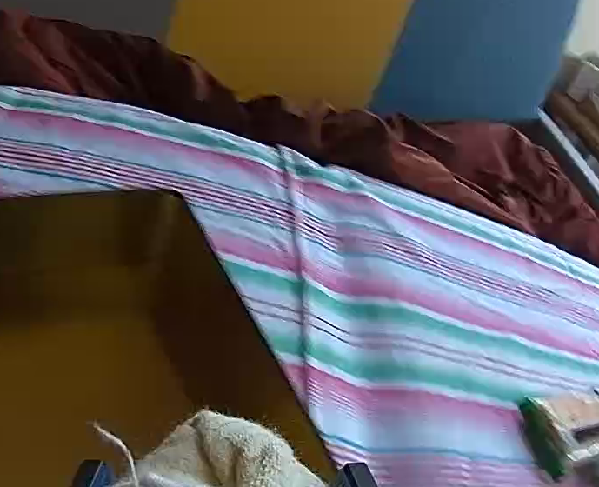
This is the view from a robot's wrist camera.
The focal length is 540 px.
At which pixel can you see an open gold box, and how far away, in cm? 87,281, 26.2 centimeters
